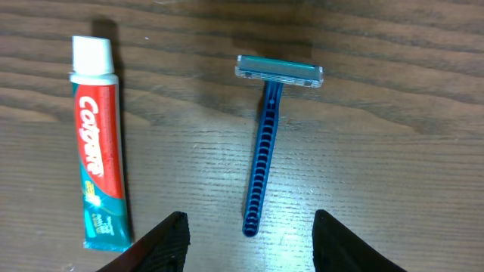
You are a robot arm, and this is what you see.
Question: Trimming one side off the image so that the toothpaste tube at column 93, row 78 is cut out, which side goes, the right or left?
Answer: left

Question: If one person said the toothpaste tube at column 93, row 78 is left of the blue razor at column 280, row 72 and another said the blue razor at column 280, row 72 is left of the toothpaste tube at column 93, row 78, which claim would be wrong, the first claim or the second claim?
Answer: the second claim

